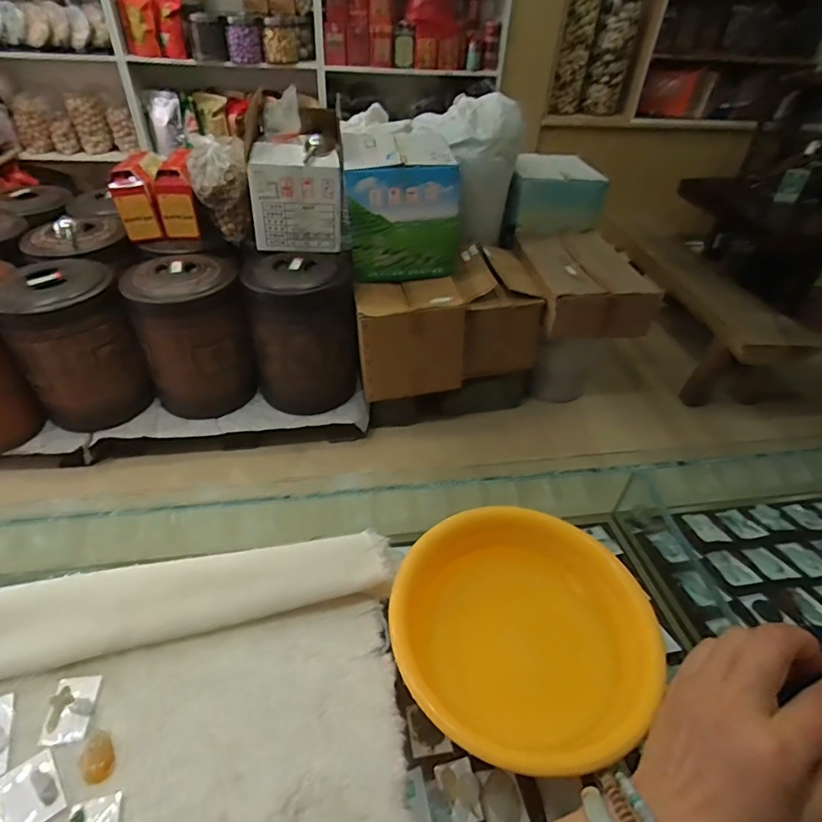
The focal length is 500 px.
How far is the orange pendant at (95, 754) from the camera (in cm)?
50.5
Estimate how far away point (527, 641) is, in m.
0.534
